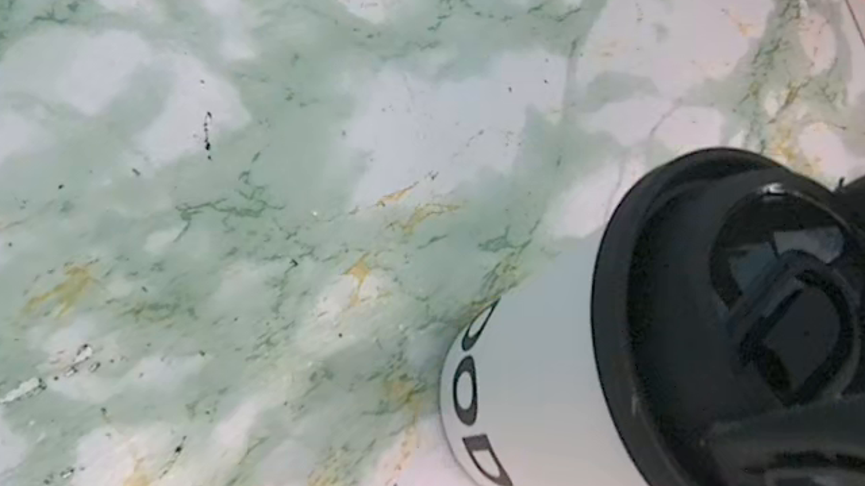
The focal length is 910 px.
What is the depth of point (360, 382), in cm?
28.4
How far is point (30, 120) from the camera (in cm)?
25.9
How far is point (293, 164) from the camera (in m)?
0.294
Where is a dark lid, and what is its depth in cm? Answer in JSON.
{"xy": [745, 297], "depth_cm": 19.7}
